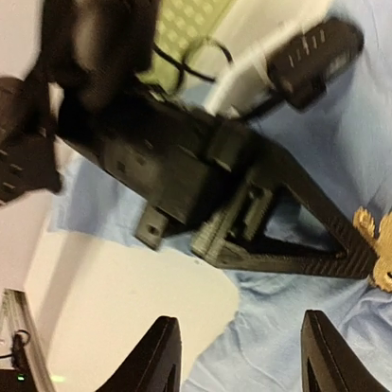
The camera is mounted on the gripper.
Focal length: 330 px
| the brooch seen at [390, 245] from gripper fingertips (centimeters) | 9.7 |
